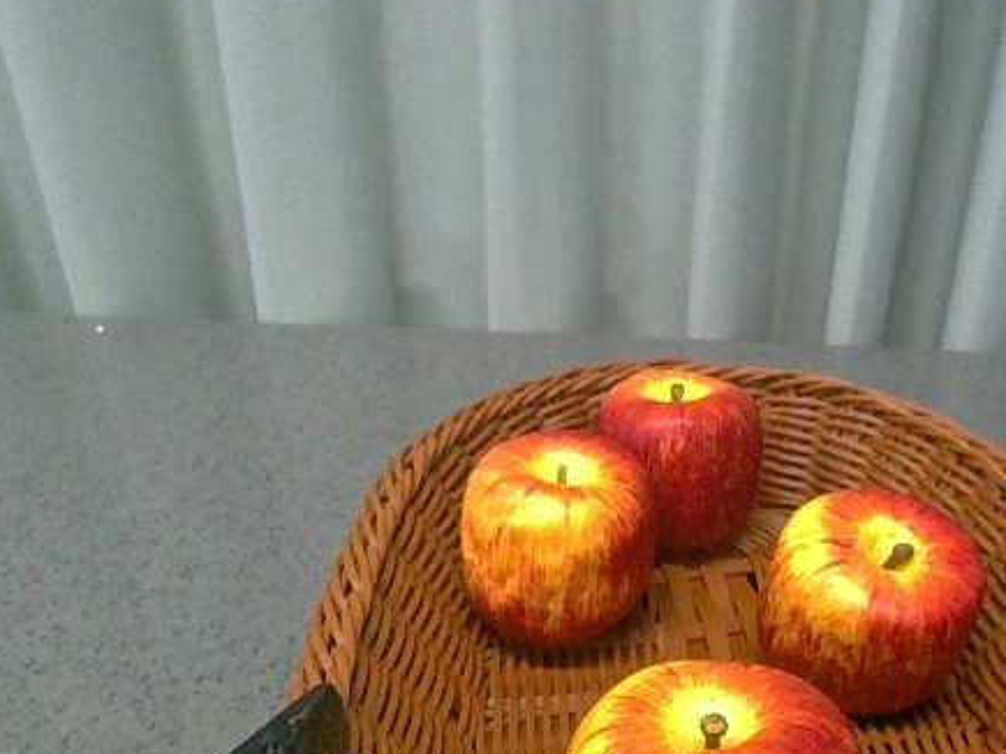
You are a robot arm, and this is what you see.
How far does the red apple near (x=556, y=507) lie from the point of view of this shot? 29.4 cm
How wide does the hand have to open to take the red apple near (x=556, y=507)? 6.4 cm
